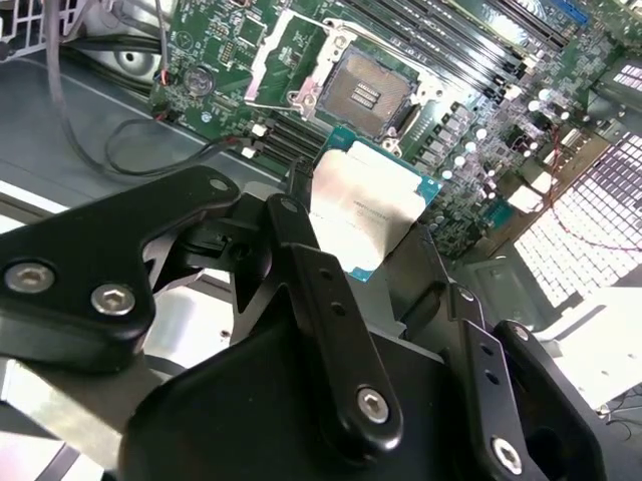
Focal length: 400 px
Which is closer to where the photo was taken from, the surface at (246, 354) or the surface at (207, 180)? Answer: The surface at (246, 354).
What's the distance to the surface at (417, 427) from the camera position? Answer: Roughly 7.2 centimeters.
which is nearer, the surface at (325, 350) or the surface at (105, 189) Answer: The surface at (325, 350).
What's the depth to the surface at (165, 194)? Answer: Roughly 9.2 centimeters.
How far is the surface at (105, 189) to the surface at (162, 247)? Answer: Roughly 16.2 centimeters.
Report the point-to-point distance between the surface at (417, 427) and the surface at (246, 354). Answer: Roughly 3.4 centimeters.
